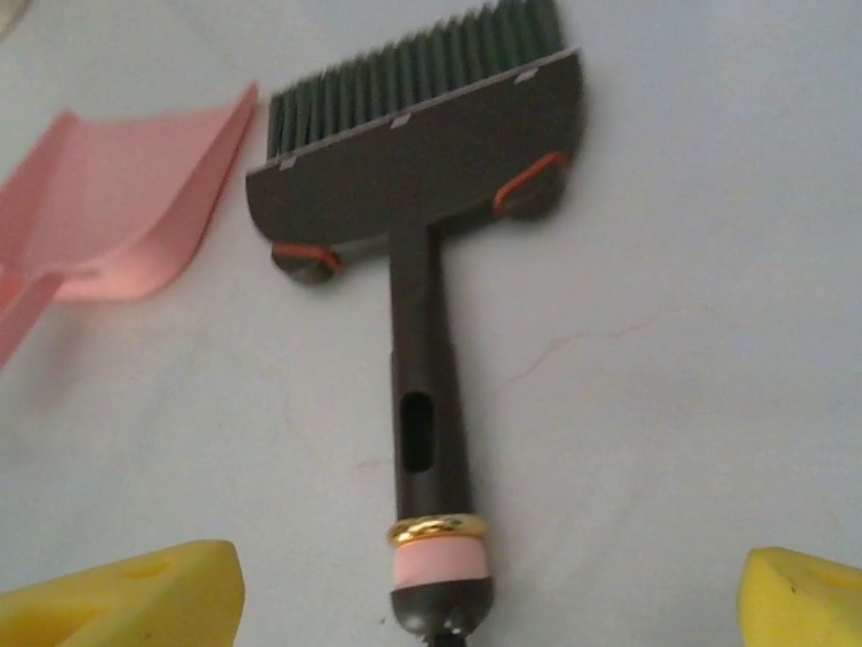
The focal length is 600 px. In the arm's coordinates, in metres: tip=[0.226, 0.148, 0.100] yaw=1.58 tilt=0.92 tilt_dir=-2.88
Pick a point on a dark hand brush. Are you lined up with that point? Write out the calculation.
Dark hand brush: pixel (413, 157)
Where the gripper would land, going straight down: (584, 598)
Gap right in the image ≈ -0.055 m
Gap up in the image ≈ 0.164 m
Image right, in the arm's axes = (cos(yaw), sin(yaw)) = (cos(1.58), sin(1.58)) = (-0.009, 1.000)
Image up, in the arm's axes = (-sin(yaw), cos(yaw)) = (-1.000, -0.009)
Move = gap right · image right + gap up · image up = -0.055 · (-0.009, 1.000) + 0.164 · (-1.000, -0.009) = (-0.164, -0.056) m
Goal = tip + move = (0.226, 0.148) + (-0.164, -0.056) = (0.062, 0.092) m
Length of the move = √((-0.164)² + (-0.056)²) = 0.173 m
Lined up (within 0.02 m)? 0.173 ≥ 0.02, so no
